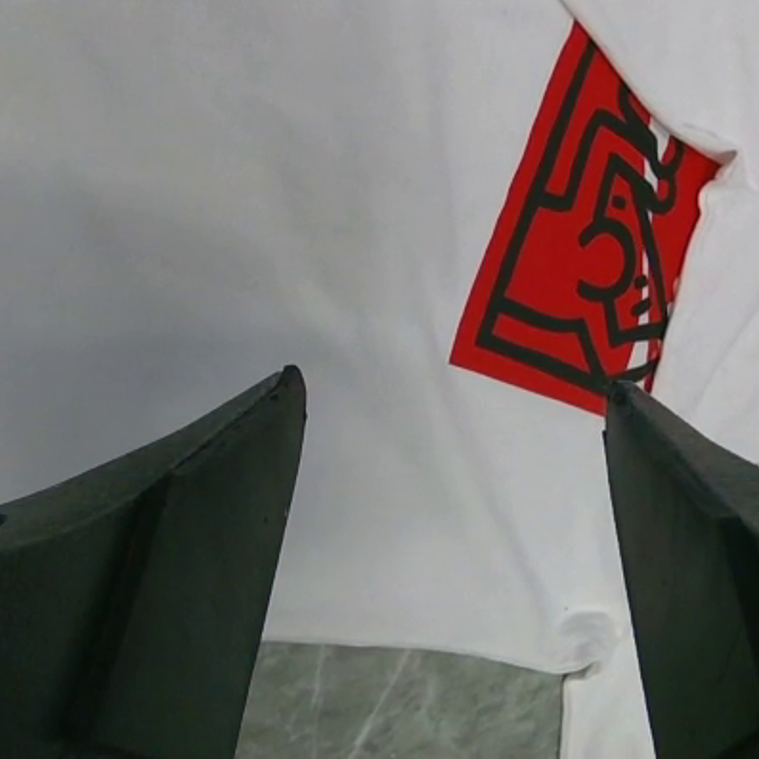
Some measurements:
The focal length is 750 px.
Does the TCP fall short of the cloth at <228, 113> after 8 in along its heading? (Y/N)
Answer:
N
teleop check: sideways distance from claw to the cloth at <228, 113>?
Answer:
That's 7.6 cm left.
